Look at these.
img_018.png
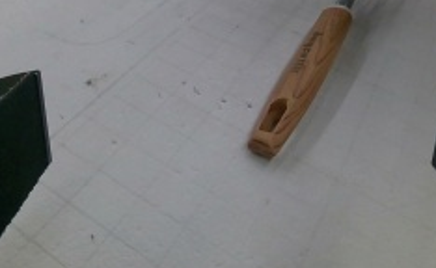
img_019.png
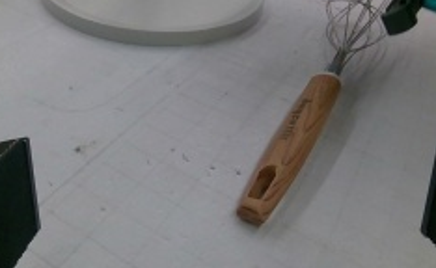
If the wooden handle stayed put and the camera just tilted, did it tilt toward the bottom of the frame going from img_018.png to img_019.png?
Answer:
no
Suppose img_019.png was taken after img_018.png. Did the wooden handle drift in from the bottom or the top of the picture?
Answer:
the top
